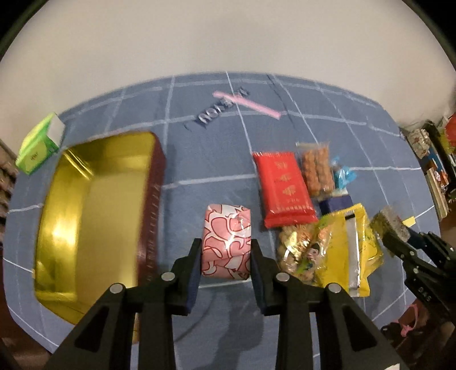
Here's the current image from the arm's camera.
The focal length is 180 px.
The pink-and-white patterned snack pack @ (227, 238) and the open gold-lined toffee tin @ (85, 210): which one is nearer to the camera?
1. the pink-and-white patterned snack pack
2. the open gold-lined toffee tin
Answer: 1. the pink-and-white patterned snack pack
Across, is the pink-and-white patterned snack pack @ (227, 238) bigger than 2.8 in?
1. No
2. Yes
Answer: 1. No
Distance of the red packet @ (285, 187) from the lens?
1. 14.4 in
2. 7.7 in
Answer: 2. 7.7 in
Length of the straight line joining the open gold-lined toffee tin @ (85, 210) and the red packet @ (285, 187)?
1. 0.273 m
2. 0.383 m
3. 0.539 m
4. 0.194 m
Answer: 1. 0.273 m
